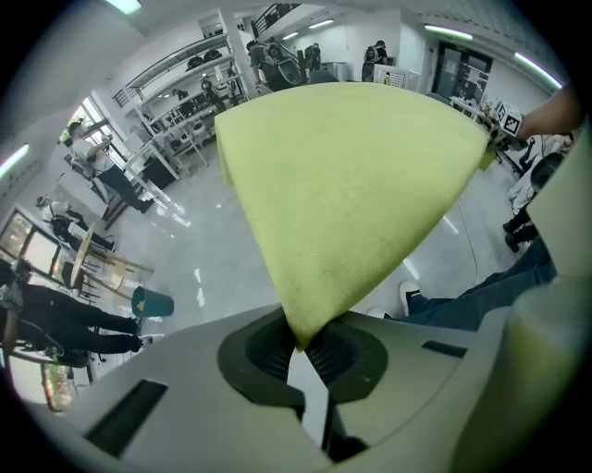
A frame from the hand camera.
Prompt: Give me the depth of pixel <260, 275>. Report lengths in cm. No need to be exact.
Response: About 105 cm.

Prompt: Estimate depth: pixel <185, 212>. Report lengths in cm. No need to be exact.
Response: About 156 cm.

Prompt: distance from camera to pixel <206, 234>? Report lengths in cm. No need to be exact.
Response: About 133 cm.

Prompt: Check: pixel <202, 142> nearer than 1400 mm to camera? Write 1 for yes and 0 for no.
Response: 0

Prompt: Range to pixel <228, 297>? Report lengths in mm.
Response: About 1004 mm.

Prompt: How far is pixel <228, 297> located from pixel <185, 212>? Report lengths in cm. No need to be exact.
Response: About 133 cm.

